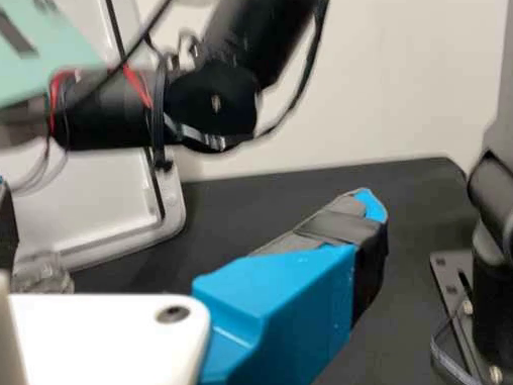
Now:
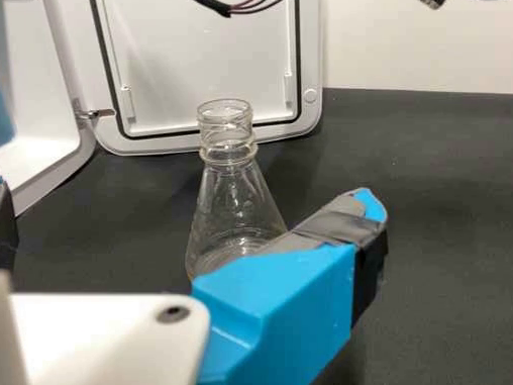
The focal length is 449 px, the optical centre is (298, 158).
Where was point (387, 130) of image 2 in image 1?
[251, 217]
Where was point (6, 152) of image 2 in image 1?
out of view
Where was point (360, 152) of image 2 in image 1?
[222, 245]
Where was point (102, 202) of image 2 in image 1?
out of view
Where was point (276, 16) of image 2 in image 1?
hidden
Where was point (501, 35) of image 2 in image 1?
[340, 115]
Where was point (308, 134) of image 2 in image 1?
[178, 235]
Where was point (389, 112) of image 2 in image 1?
[256, 196]
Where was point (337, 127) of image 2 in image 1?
[206, 221]
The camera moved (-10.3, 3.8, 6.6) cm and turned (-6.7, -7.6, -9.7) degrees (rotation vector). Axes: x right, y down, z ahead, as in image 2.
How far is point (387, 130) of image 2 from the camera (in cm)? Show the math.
Same point in image 1: (251, 217)
Lens distortion: small
With the camera's turn undone = (251, 217) rotated by (6.7, 7.6, 9.7) degrees = (306, 161)
Shift in x = 306 - 387 = -81 px
Pixels from centre = 306 - 298 = 8 px
Depth = (focal length * move right - pixels from centre * move ahead) / shift = (449 * (-10.3) - 8 * 6.6) / (-81) = (-4624.7 - 52.8) / (-81) = -4677.5 / (-81) = 57.7 cm
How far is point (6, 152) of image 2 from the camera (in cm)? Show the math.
Same point in image 1: out of view, so can't triangulate
Depth by eye ~ 49.5 cm
